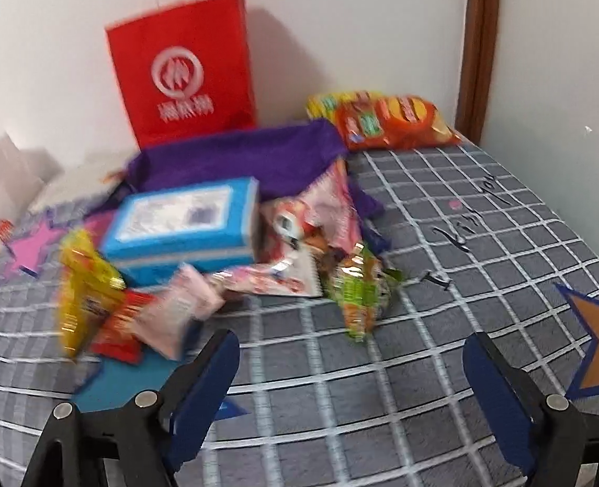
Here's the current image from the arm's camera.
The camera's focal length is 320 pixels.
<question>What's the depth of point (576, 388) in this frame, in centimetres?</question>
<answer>15.6 cm</answer>
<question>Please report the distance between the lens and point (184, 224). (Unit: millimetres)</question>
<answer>281 mm</answer>
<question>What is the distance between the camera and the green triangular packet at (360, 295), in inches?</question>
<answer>8.7 in</answer>
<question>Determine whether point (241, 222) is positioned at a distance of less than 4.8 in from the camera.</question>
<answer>no</answer>
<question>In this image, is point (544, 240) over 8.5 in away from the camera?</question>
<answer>yes</answer>
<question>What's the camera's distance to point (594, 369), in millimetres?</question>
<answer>161 mm</answer>
